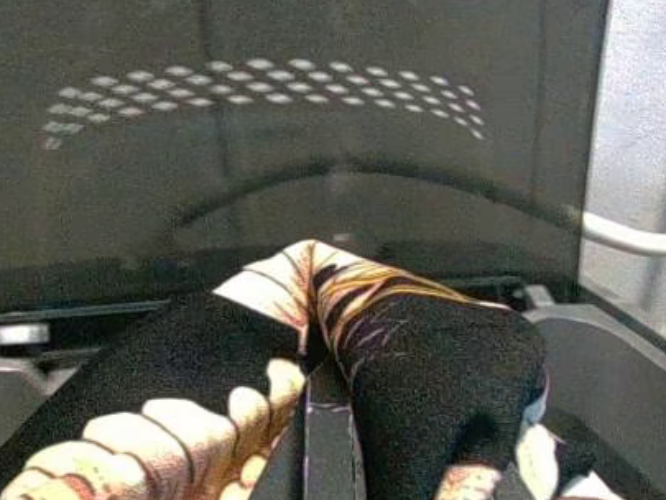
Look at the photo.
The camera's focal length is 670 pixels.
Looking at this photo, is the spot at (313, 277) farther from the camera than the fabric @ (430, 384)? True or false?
True
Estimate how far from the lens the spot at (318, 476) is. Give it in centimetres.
7.3 cm
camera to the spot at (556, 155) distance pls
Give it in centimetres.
46.5 cm
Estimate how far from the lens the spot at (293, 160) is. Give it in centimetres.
42.0 cm
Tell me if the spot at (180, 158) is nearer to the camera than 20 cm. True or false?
False
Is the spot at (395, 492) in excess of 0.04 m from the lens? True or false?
True
